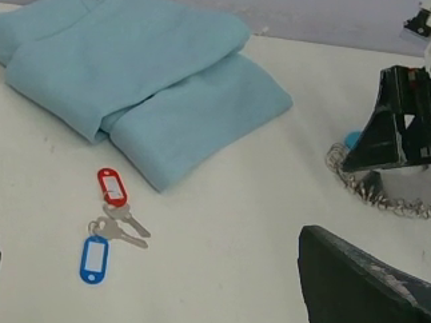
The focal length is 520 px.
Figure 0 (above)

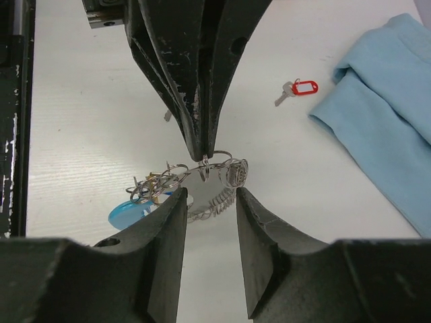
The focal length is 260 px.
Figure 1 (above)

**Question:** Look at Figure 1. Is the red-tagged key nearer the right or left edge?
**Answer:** right

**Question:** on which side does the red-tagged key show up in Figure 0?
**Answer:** left

